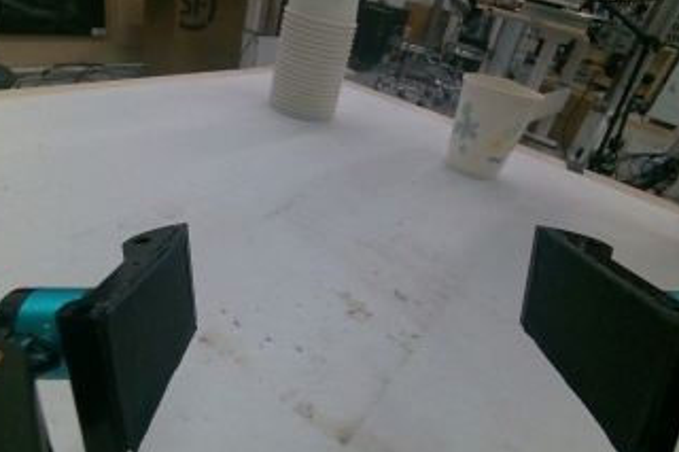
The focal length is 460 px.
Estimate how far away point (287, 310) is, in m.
0.220
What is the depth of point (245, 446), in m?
0.157
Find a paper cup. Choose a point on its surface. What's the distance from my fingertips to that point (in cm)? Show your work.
Where the fingertips would meet: pixel (357, 278), depth: about 11.4 cm
Paper cup: pixel (497, 107), depth: about 39.1 cm
Forward = object depth - fingertip depth = 39.1 - 11.4 = 27.7 cm
Right of the fingertips: about 14.3 cm
Down from the fingertips: about -12.8 cm
Straight-line distance = sqrt(forward^2 + right^2 + down^2) = sqrt(27.7^2 + 14.3^2 + (-12.8)^2) = 33.7 cm
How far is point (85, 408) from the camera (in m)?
0.063
